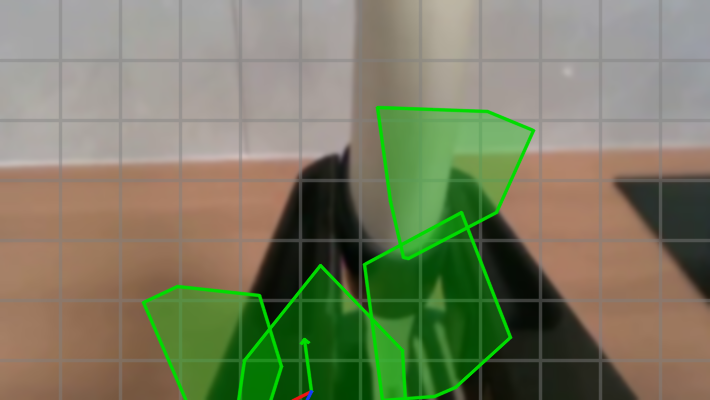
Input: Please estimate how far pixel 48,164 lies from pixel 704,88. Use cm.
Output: 99.2
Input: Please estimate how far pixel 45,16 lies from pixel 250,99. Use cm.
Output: 25.4
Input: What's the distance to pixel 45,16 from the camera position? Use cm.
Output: 58.3
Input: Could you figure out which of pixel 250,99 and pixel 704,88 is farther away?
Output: pixel 704,88
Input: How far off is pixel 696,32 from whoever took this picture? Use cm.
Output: 73.0
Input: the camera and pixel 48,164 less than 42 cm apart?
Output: no
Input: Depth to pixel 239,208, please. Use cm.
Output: 64.5
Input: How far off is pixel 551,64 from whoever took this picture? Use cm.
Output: 72.6
